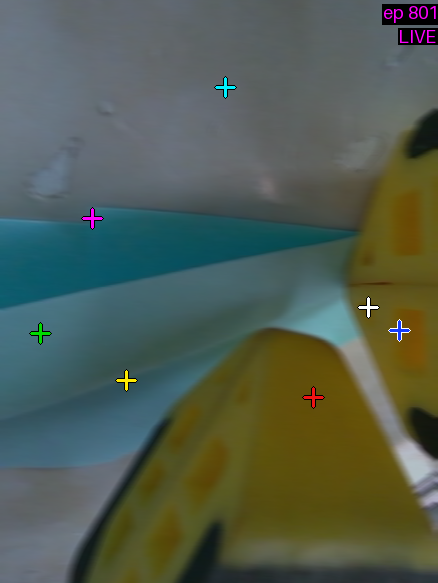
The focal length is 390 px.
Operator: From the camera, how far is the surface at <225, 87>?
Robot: 0.060 m.
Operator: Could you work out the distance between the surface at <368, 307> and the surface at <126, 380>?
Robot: 0.066 m.
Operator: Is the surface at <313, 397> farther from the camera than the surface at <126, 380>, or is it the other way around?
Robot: The surface at <126, 380>.
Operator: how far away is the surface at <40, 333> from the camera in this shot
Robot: 0.088 m.
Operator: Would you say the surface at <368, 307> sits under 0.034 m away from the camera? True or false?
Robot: False.
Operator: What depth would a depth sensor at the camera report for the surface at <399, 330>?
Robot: 0.071 m.
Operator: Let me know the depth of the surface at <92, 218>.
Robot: 0.072 m.
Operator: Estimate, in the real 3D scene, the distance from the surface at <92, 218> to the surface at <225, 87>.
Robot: 0.033 m.
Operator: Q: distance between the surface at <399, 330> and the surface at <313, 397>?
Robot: 0.021 m.
